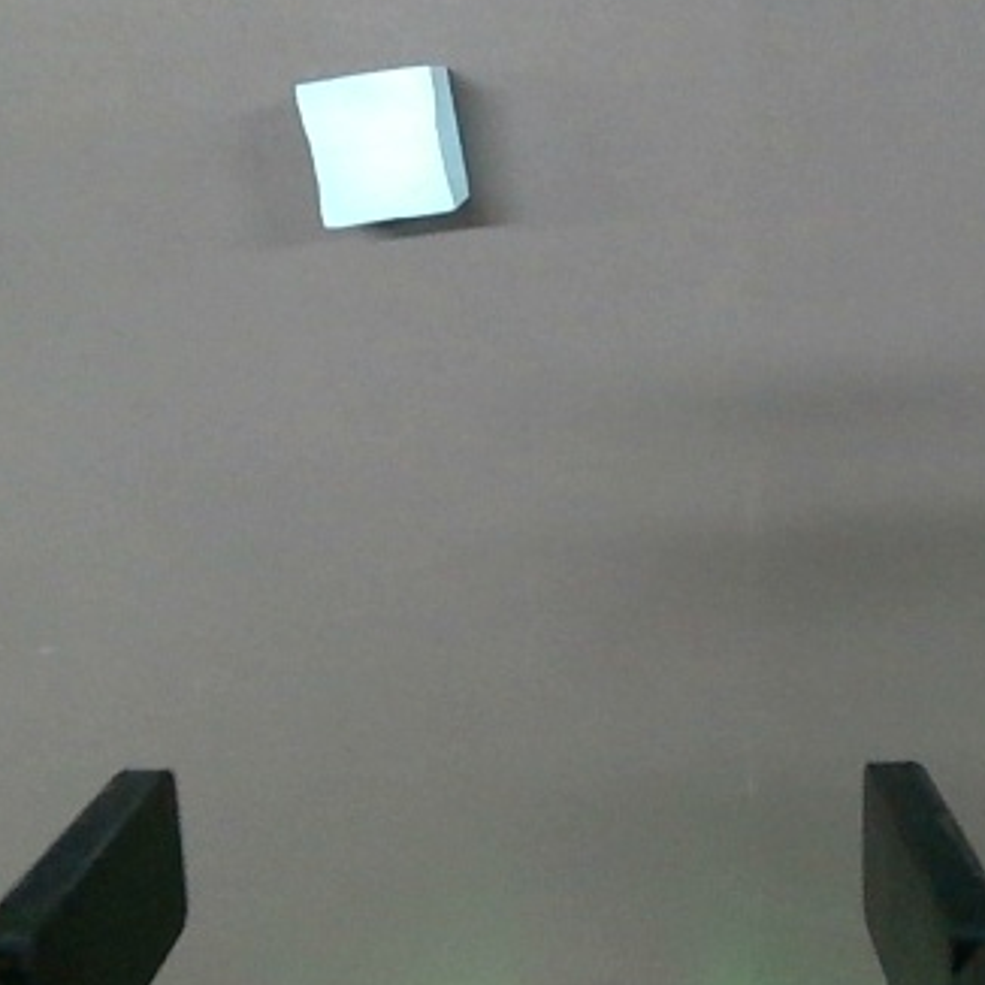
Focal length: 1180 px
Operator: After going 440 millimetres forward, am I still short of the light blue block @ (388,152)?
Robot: No.
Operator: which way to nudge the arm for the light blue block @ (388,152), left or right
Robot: Left.
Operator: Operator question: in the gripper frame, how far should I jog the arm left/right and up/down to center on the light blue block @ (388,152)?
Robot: 81 millimetres to the left, 137 millimetres up.
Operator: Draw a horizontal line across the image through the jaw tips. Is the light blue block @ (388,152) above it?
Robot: Yes.
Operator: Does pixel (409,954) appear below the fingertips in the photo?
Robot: Yes.
